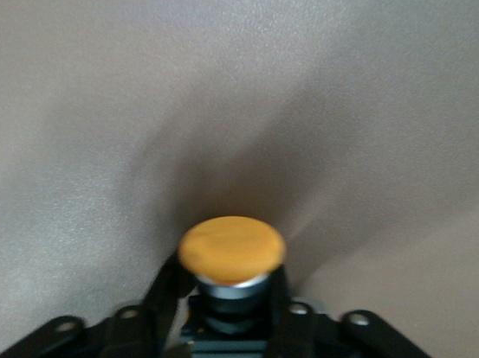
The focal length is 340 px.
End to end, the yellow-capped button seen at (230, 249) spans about 4.2 cm.
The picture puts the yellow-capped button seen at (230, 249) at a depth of 12.9 cm.
